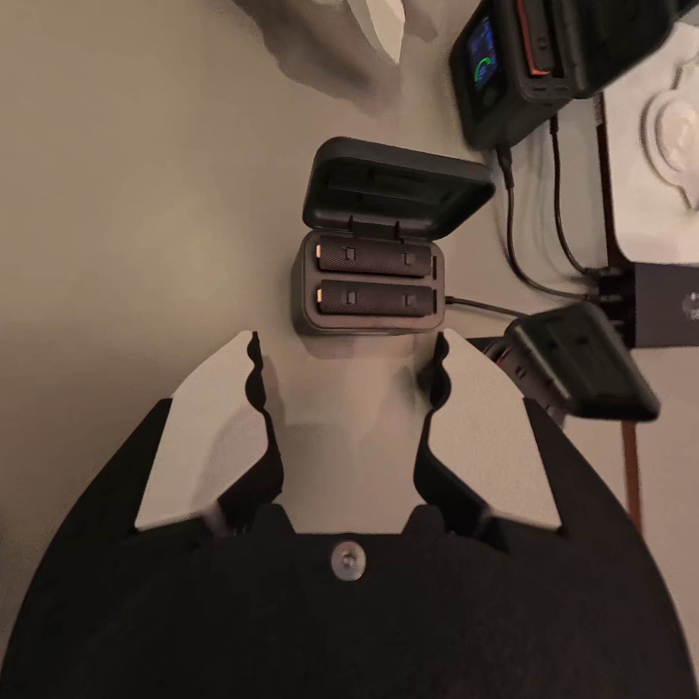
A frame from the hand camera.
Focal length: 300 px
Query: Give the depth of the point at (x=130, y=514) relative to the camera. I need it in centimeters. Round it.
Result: 6cm
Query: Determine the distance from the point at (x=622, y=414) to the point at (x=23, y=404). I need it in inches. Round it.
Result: 12in
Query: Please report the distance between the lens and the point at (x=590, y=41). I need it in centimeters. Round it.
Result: 18cm
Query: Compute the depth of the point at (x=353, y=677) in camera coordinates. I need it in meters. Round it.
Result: 0.04m
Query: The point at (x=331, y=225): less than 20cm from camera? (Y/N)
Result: Y
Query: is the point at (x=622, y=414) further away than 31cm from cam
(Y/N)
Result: N
